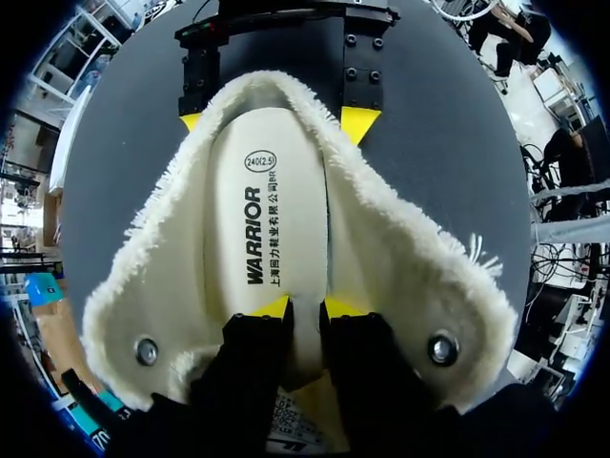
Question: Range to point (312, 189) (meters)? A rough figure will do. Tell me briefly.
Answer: From where the picture was taken, point (312, 189) is about 0.09 m away.

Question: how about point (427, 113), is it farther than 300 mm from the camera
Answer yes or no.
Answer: no

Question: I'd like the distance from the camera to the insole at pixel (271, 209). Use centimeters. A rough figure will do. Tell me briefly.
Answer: The distance from the camera to the insole at pixel (271, 209) is 9 cm.

